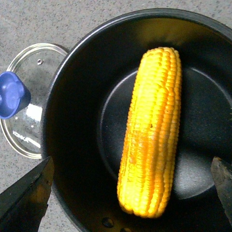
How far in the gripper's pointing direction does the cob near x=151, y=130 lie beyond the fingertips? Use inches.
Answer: 2.5 inches
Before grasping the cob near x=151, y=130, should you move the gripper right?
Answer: yes
